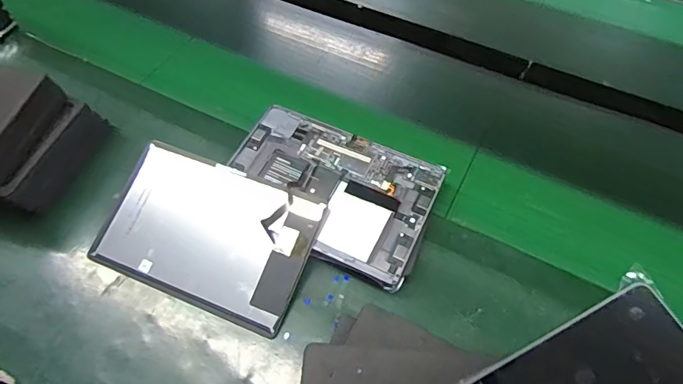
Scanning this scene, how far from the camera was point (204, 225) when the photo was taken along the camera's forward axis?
21.12 inches

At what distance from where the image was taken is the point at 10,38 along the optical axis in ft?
2.476

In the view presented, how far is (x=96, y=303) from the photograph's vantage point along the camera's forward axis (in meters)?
0.517

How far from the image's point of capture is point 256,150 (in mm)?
591

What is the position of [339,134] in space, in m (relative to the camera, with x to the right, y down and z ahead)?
(-0.002, -0.076, 0.599)

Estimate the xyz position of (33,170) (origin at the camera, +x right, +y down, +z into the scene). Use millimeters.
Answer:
(-373, -26, 548)

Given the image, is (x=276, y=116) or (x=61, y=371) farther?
(x=276, y=116)

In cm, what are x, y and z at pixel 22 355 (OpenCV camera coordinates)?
(-34.5, 17.7, 49.0)

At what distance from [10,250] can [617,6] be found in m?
1.306

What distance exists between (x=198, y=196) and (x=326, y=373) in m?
0.264

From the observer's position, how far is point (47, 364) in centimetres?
48.3

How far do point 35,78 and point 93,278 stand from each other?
25.6 centimetres

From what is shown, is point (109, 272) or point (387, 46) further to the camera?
point (387, 46)

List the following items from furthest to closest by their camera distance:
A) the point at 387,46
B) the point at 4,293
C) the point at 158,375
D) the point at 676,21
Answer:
the point at 676,21
the point at 387,46
the point at 4,293
the point at 158,375

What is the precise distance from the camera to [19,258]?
21.63 inches

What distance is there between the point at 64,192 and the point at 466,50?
0.621 m

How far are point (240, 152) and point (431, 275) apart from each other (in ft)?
0.939

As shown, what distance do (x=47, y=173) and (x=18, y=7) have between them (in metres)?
0.376

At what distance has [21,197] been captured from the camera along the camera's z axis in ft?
1.774

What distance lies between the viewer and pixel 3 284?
53.7cm

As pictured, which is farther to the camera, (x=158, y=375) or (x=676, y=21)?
(x=676, y=21)

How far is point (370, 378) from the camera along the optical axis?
1.340ft

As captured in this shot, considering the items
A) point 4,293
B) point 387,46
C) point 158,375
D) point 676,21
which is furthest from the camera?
point 676,21
